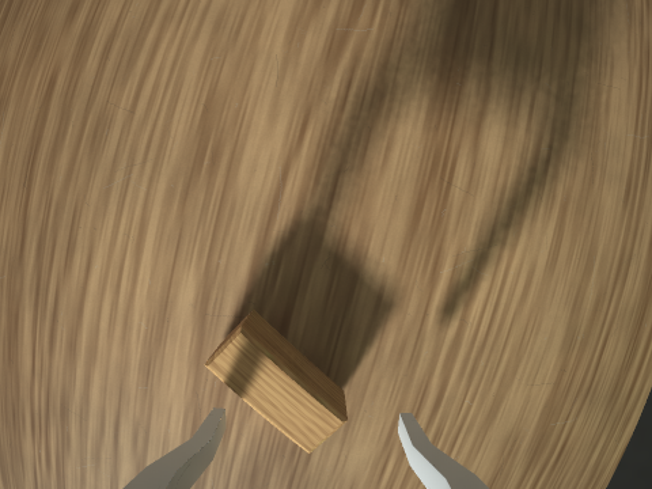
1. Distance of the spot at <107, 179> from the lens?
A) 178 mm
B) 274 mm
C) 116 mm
A)
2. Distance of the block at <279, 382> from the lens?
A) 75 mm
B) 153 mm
B)
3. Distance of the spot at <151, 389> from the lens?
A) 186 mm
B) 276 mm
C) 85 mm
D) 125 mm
A)
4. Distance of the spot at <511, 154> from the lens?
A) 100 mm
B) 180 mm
B)
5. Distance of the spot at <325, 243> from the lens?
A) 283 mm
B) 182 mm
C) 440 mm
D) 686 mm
B)
